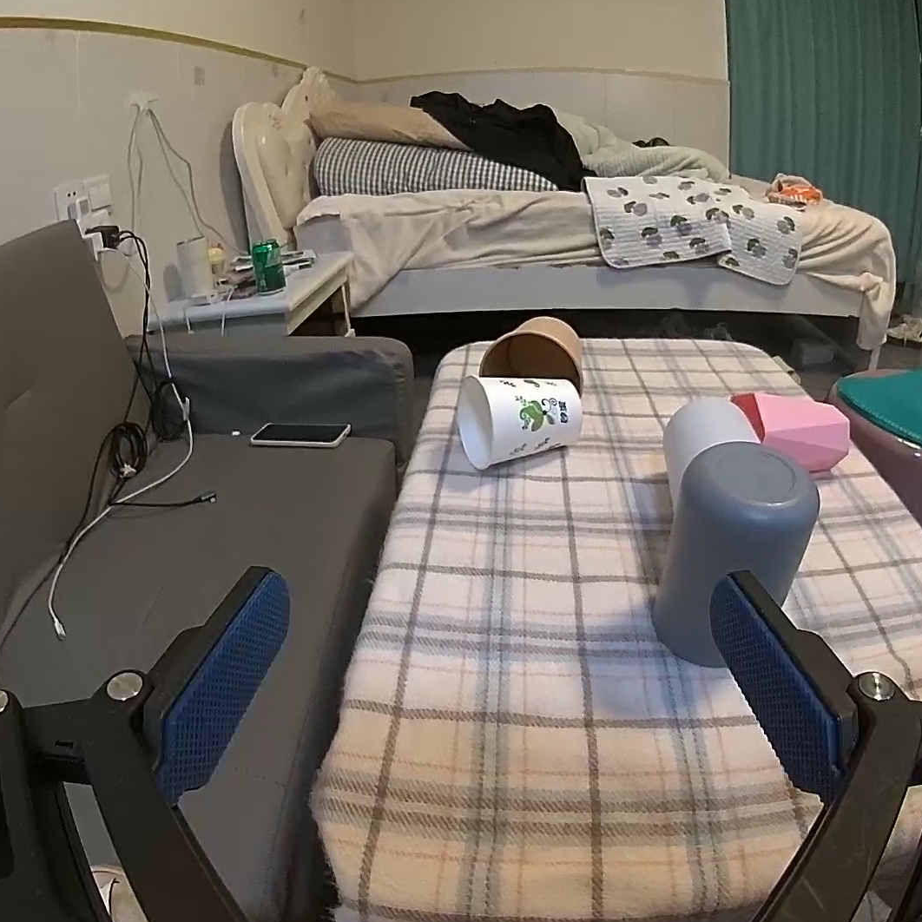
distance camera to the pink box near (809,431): 35.3 cm
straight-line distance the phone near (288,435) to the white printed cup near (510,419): 58.7 cm
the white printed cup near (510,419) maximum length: 9.9 cm
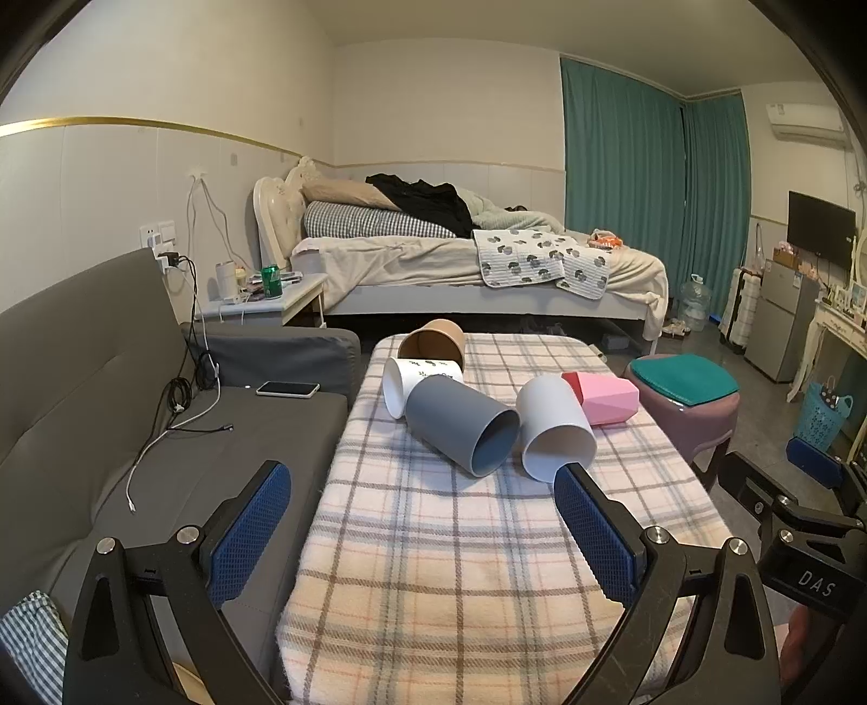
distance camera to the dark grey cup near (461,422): 28.9 cm
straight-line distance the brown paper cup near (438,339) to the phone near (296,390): 52.7 cm
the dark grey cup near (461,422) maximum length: 11.5 cm
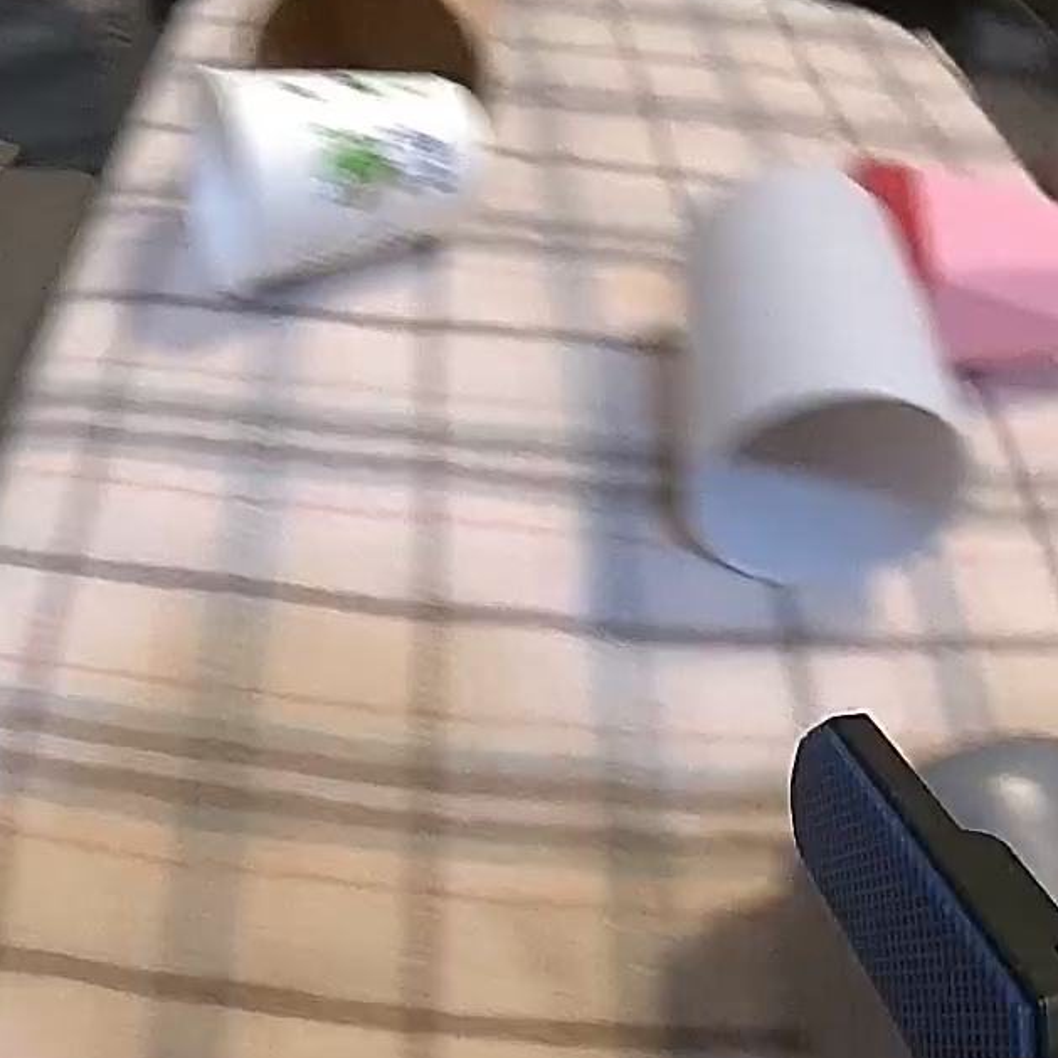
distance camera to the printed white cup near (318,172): 29.2 cm
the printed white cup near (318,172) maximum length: 9.4 cm
